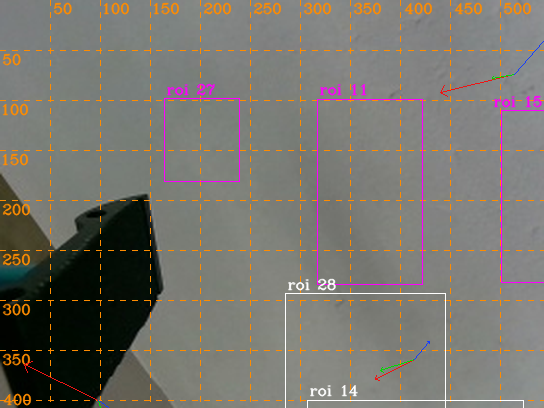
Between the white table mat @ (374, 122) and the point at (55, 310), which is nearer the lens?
point at (55, 310)
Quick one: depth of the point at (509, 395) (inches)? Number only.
7.7
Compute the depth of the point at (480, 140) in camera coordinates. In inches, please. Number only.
7.2
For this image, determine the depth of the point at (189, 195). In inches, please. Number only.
7.8
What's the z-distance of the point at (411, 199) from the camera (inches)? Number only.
7.5
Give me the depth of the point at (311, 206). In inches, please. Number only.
7.6
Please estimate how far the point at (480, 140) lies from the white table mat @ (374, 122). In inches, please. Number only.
1.9
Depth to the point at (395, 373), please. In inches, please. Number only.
7.9
